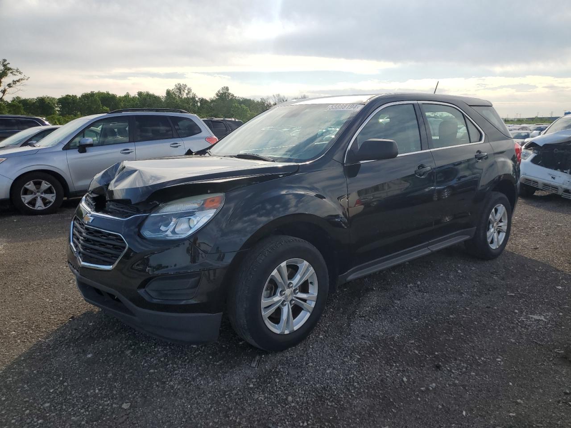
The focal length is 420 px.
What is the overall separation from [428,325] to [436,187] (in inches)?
50.1

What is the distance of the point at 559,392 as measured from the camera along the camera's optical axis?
256 cm

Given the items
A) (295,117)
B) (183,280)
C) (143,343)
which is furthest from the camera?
(295,117)

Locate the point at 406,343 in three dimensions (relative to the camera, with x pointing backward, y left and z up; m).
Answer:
(-3.10, -0.88, -0.95)

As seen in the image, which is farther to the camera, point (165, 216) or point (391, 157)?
point (391, 157)

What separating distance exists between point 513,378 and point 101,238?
9.07 feet

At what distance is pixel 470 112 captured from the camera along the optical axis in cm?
457

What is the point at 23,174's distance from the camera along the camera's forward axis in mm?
7223

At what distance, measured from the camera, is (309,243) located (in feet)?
9.78

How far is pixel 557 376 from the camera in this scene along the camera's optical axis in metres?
2.72

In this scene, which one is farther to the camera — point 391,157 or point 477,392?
point 391,157

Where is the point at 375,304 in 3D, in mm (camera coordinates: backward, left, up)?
(-3750, -794, -798)

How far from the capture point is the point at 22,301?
3.82 m

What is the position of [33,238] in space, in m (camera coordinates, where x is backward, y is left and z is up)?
(-5.95, 3.53, -0.34)

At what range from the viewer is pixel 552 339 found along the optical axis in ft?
10.4

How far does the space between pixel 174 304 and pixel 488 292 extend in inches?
118

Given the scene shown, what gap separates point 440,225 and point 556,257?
6.53 ft

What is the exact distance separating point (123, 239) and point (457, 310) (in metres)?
2.76

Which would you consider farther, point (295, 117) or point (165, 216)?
point (295, 117)

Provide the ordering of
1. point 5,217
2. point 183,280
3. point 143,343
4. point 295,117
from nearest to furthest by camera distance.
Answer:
point 183,280 → point 143,343 → point 295,117 → point 5,217

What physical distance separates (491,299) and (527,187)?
20.1ft

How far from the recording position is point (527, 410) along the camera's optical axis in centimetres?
239

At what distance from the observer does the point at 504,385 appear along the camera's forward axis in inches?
103
